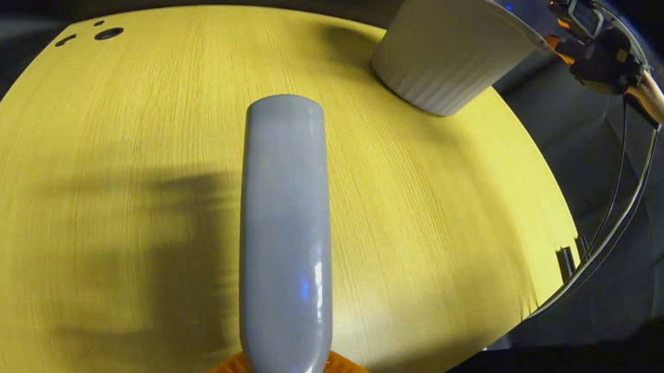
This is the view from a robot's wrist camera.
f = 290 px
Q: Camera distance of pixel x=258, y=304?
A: Approx. 88 millimetres
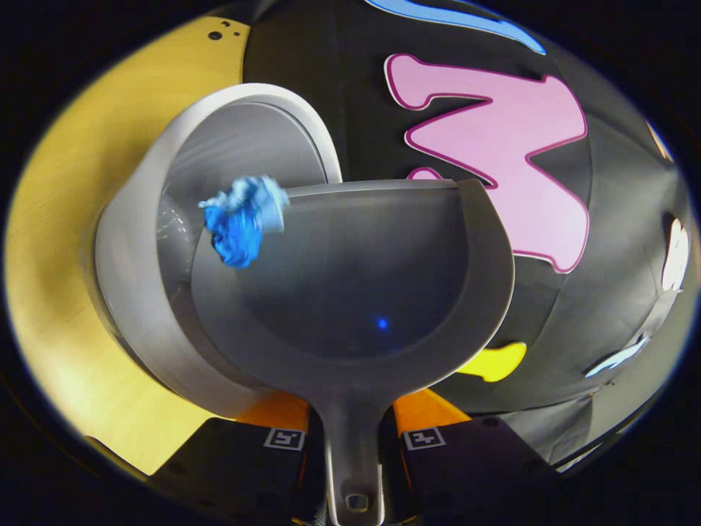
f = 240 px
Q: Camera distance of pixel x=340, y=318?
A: Approx. 144 millimetres
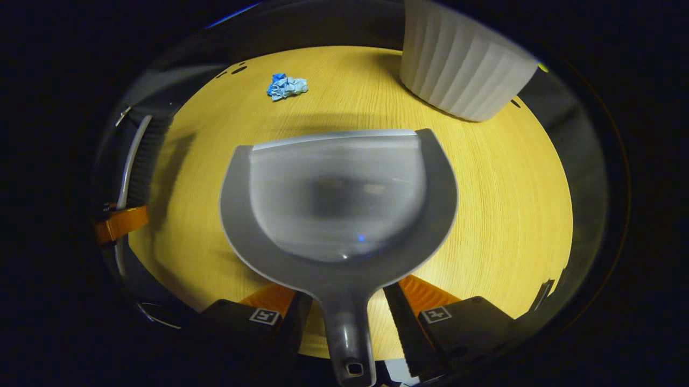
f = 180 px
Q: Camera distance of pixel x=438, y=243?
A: Approx. 102 millimetres
